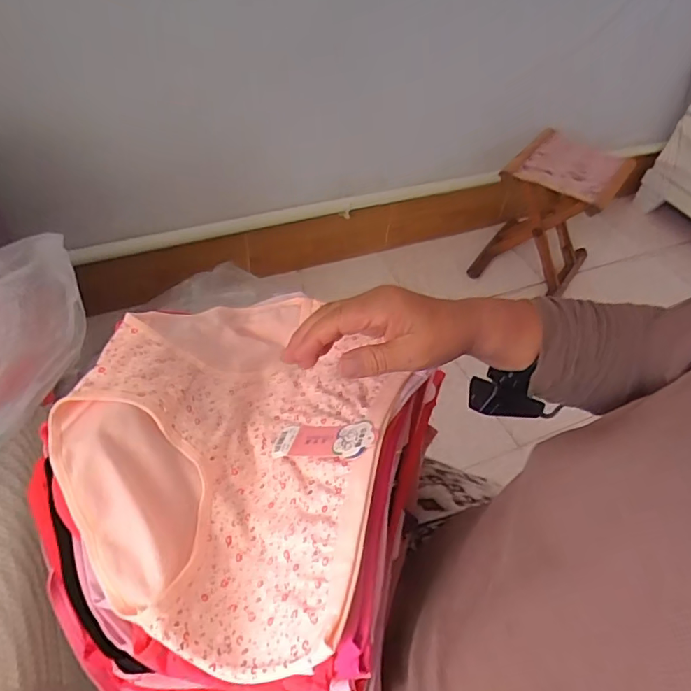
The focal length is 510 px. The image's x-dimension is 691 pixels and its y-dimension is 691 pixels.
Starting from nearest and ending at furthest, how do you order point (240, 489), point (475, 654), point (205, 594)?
point (475, 654) < point (205, 594) < point (240, 489)

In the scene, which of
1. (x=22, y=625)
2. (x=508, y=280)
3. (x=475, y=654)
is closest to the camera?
(x=475, y=654)

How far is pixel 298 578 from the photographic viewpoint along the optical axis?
33.5 cm

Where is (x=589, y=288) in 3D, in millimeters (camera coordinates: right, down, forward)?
(731, -171, 1533)

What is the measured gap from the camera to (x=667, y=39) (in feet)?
4.166

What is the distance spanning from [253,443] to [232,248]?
35.32 inches

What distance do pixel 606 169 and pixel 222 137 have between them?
97.5 cm

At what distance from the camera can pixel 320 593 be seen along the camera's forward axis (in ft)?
1.051

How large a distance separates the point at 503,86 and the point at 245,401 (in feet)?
3.167

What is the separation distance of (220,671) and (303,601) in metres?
0.061

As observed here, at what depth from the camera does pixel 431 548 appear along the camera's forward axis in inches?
18.57

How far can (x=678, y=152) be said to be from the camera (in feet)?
5.378

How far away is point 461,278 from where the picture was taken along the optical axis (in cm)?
140.5

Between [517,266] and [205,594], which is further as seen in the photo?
[517,266]

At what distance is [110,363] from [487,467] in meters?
0.848

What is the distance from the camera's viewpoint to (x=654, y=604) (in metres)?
0.191

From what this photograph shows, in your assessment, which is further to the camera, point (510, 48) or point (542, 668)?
point (510, 48)

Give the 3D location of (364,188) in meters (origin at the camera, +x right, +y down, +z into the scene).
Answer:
(0.045, -0.385, 1.256)

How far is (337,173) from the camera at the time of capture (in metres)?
0.981

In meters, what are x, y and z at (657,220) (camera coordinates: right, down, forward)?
(1.008, -0.403, 1.653)

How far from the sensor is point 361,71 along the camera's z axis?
0.618 m

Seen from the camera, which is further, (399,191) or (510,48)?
(399,191)

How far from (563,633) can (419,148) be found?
3.276 feet
